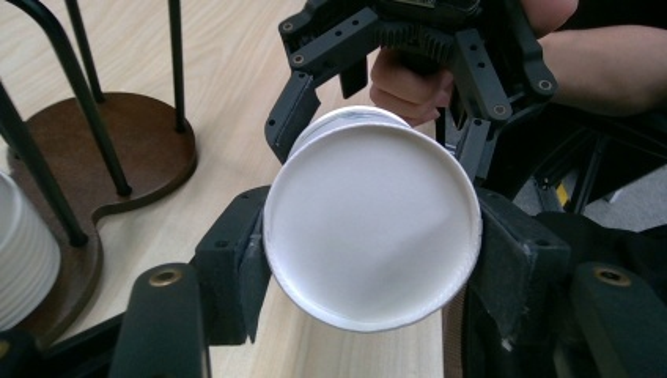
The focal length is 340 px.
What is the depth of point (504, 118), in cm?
13.7
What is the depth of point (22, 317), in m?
0.155
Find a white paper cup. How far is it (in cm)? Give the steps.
Pixel: (373, 221)
Edges: (282, 168), (461, 285)
Apparent size = √((461 − 282)² + (285 − 168)²) = 214 px
True size ≈ 5.1 cm
Depth = focal length × true size / apparent size = 340 × 5.1 / 214 = 8.1 cm
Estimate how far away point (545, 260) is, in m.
0.067
